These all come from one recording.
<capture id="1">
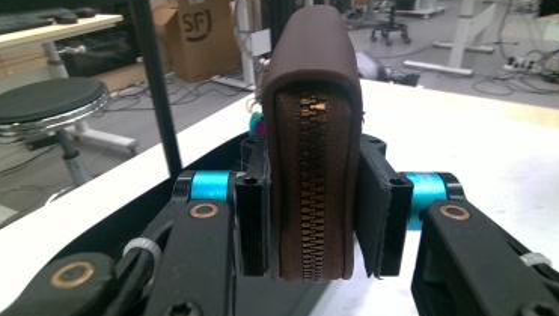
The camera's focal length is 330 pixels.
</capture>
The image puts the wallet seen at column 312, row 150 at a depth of 80 mm.
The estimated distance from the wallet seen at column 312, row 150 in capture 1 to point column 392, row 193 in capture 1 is 21 mm.
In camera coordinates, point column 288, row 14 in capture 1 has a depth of 1253 mm.
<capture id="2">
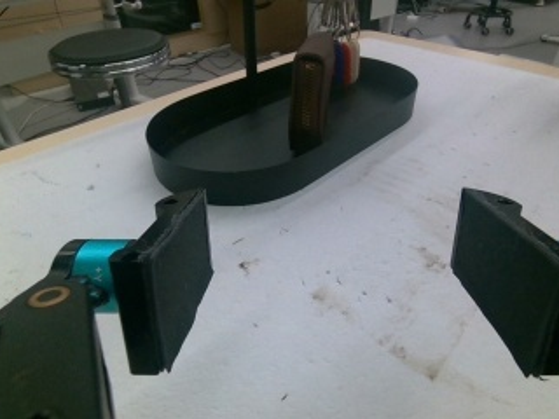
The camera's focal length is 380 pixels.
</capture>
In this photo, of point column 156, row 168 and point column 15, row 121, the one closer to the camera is point column 156, row 168.
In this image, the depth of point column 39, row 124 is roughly 1814 mm.
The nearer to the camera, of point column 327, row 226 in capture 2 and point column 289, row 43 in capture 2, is point column 327, row 226 in capture 2.
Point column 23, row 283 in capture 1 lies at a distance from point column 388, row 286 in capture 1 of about 256 mm.
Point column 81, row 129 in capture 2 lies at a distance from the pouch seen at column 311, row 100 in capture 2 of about 278 mm.
